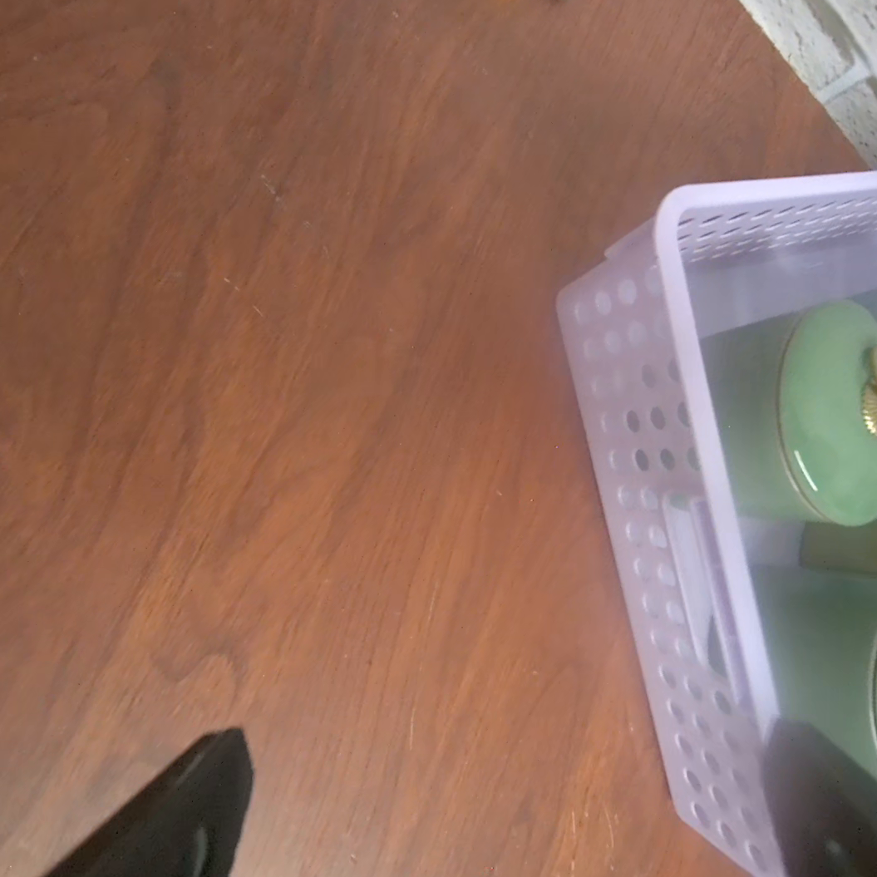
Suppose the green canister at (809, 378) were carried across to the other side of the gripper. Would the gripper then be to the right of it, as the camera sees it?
yes

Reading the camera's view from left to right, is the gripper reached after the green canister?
no

